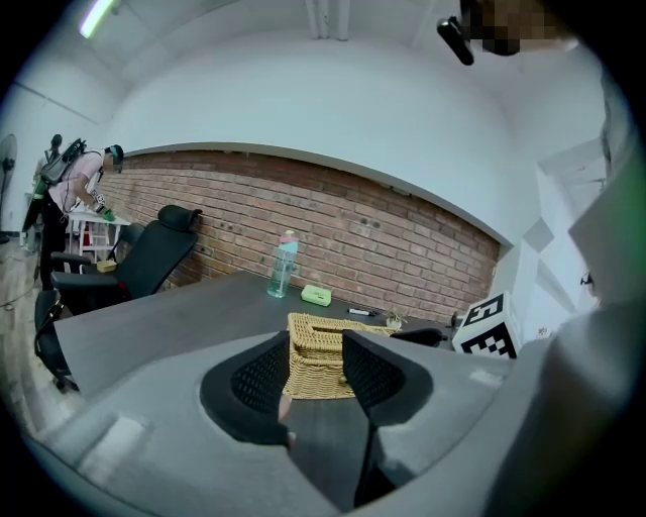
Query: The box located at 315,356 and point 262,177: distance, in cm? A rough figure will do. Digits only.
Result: 93
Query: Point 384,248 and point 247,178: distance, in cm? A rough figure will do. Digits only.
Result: 90
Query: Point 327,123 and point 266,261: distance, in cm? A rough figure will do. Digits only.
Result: 82
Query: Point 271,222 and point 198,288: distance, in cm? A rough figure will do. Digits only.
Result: 51
